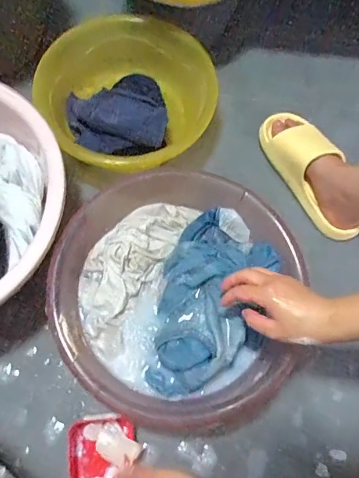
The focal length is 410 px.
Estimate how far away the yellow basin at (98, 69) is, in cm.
74.3
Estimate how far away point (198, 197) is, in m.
0.549
